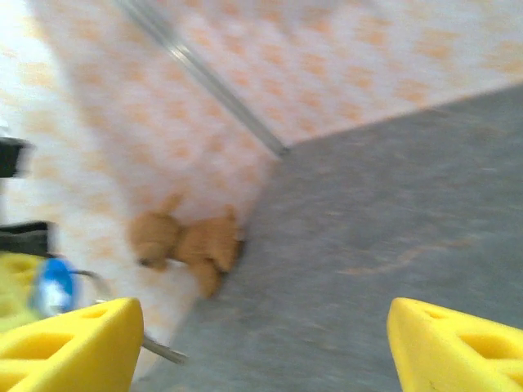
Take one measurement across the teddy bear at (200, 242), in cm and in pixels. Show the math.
Real span ≈ 21.4 cm
Edges: (142, 213), (236, 261)
Span in the image = √((236 − 142)² + (261 − 213)²) = 106 px
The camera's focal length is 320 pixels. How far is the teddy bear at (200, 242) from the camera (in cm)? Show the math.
Distance from the camera = focal length × real span / span in the image = 320 × 21.4 / 106 = 64.6 cm
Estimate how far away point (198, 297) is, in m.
0.700
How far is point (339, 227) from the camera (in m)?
0.508
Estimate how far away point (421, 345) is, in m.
0.076
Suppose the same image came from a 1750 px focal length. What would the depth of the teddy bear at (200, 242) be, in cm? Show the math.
Distance from the camera = focal length × real span / span in the image = 1750 × 21.4 / 106 = 353.3 cm
